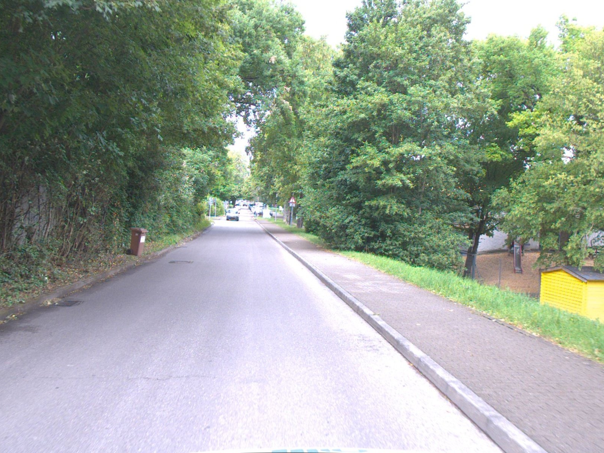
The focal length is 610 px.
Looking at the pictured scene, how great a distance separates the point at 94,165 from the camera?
1413 centimetres

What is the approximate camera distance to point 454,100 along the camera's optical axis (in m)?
26.5

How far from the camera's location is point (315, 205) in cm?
2956

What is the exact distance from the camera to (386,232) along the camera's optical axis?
27.5 m

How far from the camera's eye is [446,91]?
26.1 meters

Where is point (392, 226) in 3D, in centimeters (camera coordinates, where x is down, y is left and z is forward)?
(1, -399, 2703)

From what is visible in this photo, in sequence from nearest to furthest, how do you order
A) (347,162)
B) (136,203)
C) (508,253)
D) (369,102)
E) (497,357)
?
(497,357)
(136,203)
(369,102)
(347,162)
(508,253)

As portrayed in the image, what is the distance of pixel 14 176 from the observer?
1073cm

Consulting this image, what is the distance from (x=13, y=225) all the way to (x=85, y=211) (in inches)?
177

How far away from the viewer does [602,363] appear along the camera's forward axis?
260 inches

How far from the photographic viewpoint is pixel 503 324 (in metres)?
8.90

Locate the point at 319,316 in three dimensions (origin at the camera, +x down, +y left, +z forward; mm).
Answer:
(1410, -287, 10062)

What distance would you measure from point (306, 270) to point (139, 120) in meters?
7.11

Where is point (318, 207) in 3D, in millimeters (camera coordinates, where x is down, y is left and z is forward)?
(-849, -805, 29122)

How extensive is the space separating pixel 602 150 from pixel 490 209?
9.56 m

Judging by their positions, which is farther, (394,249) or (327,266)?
(394,249)

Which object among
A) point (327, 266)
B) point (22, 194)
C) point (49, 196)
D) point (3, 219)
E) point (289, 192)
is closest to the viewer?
point (3, 219)

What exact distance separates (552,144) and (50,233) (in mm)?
22243

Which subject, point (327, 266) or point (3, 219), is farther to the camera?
point (327, 266)

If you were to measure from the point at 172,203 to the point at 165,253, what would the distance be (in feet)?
10.7

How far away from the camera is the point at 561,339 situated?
7.71m

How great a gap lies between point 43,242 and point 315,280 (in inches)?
263

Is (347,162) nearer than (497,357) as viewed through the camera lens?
No
